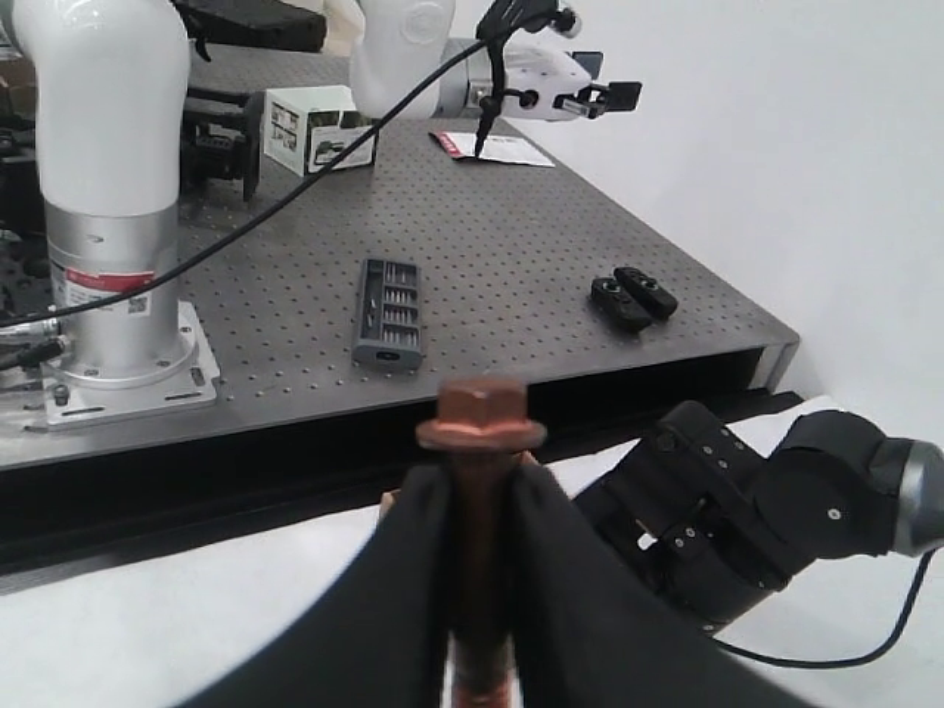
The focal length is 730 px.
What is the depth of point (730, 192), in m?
1.005
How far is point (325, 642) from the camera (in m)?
0.069
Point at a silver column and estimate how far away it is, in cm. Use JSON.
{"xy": [111, 238], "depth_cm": 53.5}
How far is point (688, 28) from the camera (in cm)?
103.0
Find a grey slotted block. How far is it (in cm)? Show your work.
Pixel: (391, 310)
Edge pixels: (359, 312), (420, 320)
Size in pixels = sqrt((420 - 359)^2 + (320 - 312)^2) = 62 px
Physical size ≈ 6.3 cm
Distance = focal length * physical size / size in pixels = 730 * 6.3 / 62 = 74.2 cm
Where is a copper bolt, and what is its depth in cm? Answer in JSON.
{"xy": [480, 421], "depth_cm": 10.7}
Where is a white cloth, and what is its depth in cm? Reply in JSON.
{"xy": [149, 621], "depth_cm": 50.1}
